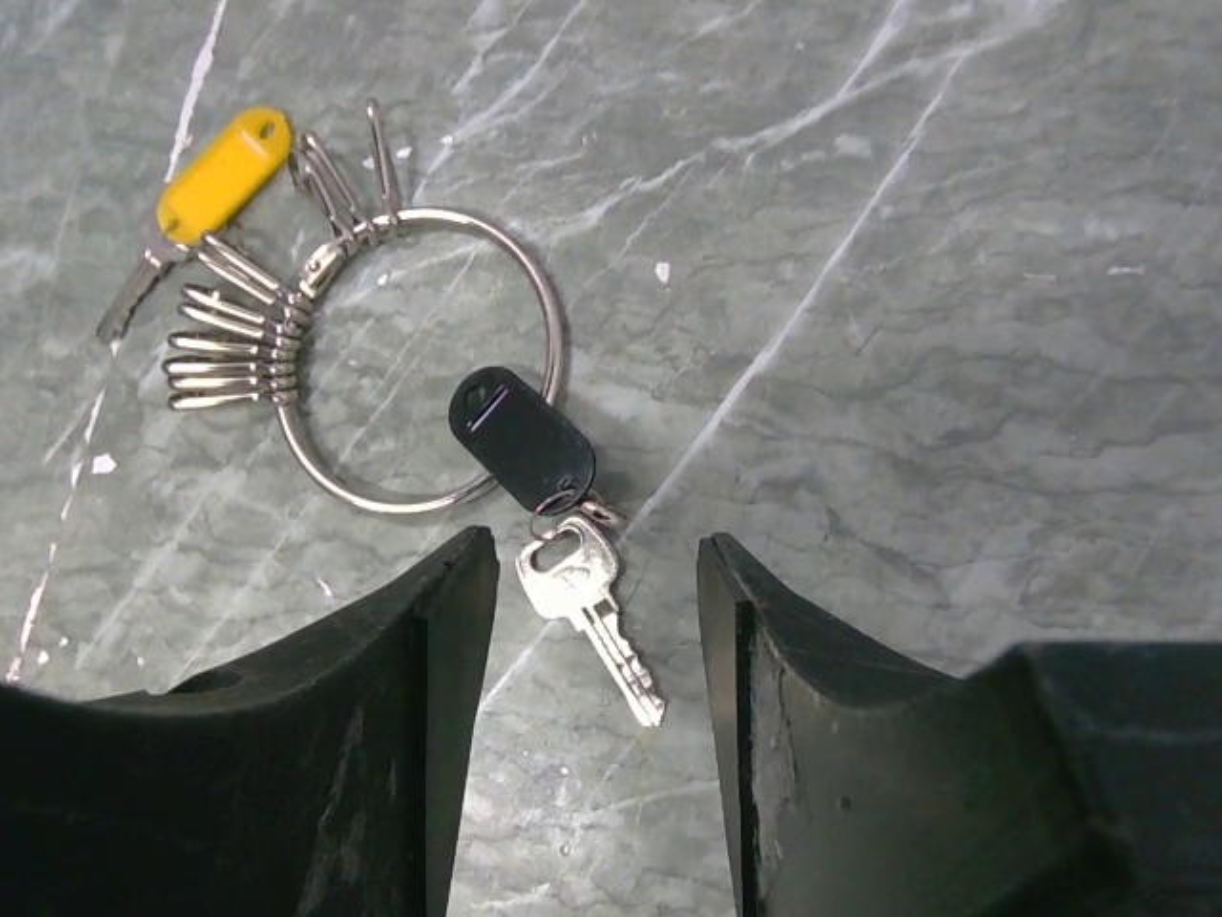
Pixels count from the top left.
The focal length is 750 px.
How wide is the small black-headed key at pixel (516, 434), so I know how far to open the claw?
0.022 m
Please compare the small black-headed key at pixel (516, 434) and the yellow-headed key at pixel (249, 153) and say which is nearer to the camera.
the small black-headed key
